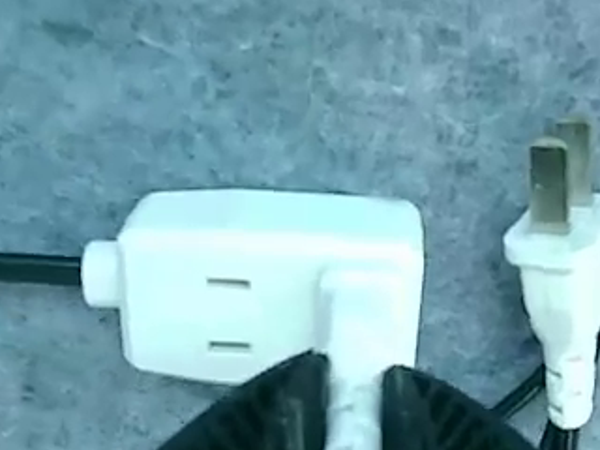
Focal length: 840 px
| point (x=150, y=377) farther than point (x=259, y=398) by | 2.4cm |
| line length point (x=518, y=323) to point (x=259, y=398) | 4.2cm |
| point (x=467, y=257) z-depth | 12.0cm |
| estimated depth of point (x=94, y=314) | 12.9cm |
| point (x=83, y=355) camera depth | 13.4cm |
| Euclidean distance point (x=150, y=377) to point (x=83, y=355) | 1.1cm |
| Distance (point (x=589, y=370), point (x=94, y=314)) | 7.5cm |
